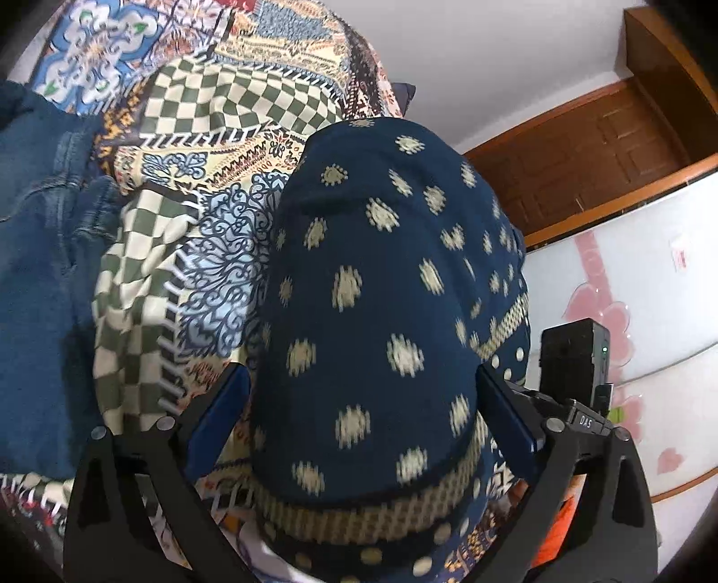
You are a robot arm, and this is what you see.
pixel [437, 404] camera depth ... 7.7 cm.
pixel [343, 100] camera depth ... 25.7 cm.
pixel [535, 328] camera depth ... 103.5 cm.
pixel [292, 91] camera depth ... 19.6 cm.
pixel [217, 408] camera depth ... 7.6 cm.
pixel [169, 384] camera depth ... 9.5 cm.
